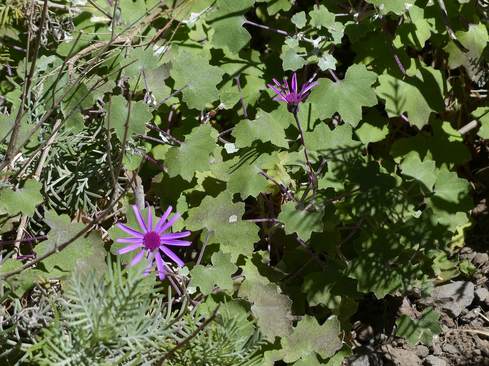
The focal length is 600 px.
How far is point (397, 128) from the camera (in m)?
0.545
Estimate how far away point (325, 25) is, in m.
0.453
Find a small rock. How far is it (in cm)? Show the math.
Position in the image: (450, 297)
Edge pixels: (420, 304), (473, 292)
Apparent span = √((473 − 420)² + (304 − 292)²) = 54 px
Physical span ≈ 4.3 cm
Depth = focal length × physical span ÷ apparent span = 600 × 4.3 ÷ 54 = 47.8 cm
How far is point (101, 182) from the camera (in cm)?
45.9
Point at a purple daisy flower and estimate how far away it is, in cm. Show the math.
Position in the image: (153, 240)
Edge pixels: (117, 239), (188, 245)
Apparent span = √((188 − 117)² + (245 − 239)²) = 71 px
Physical span ≈ 4.4 cm
Depth = focal length × physical span ÷ apparent span = 600 × 4.4 ÷ 71 = 37.2 cm
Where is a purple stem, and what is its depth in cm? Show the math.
Position in the image: (305, 151)
Edge pixels: (296, 113), (313, 184)
Apparent span = √((313 − 296)² + (184 − 113)²) = 73 px
Physical span ≈ 5.3 cm
Depth = focal length × physical span ÷ apparent span = 600 × 5.3 ÷ 73 = 43.6 cm
